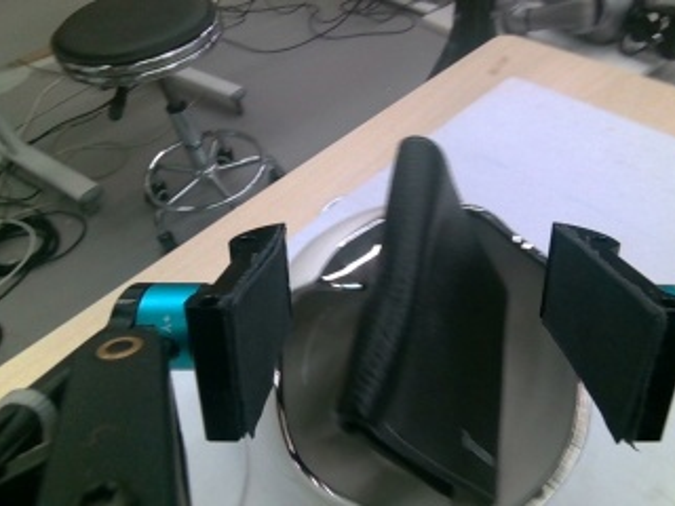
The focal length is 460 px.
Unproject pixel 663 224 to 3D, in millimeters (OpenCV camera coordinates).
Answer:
(231, -20, 304)

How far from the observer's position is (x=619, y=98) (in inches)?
16.90

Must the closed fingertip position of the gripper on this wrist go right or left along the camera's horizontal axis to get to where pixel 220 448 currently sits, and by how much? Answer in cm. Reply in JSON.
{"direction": "left", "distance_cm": 7.8}

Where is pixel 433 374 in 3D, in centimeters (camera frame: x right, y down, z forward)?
(3.0, 3.8, 14.1)

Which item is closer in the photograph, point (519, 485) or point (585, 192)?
point (519, 485)

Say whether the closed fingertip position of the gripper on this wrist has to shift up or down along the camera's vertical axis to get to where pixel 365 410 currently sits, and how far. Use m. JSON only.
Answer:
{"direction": "down", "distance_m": 0.031}

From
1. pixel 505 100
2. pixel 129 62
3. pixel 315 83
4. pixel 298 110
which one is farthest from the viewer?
pixel 315 83

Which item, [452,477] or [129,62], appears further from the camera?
[129,62]

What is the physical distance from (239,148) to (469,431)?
1.307m

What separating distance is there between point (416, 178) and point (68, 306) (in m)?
1.226

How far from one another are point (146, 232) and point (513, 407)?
1.258m

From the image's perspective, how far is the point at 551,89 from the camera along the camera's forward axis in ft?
1.477

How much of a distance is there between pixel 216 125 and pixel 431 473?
1560 mm

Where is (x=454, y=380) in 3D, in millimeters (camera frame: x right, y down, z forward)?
(40, 44, 154)

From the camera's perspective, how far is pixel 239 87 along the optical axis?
1.578 metres

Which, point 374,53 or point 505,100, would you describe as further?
point 374,53

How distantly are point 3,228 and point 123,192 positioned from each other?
0.320 metres

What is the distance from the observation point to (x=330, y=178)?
40.2 centimetres

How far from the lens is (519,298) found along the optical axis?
194 millimetres

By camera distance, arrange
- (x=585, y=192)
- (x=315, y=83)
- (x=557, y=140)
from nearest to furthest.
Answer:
1. (x=585, y=192)
2. (x=557, y=140)
3. (x=315, y=83)

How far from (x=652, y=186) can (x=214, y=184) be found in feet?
3.463

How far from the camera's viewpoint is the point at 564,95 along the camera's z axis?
0.415 meters

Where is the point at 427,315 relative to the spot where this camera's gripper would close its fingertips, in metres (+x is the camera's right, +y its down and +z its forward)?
(0.008, 0.012, 0.027)

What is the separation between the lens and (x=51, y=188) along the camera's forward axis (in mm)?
1449

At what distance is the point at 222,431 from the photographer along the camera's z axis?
82mm

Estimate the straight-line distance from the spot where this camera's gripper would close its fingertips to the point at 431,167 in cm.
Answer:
5.8

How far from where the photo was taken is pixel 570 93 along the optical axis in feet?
1.448
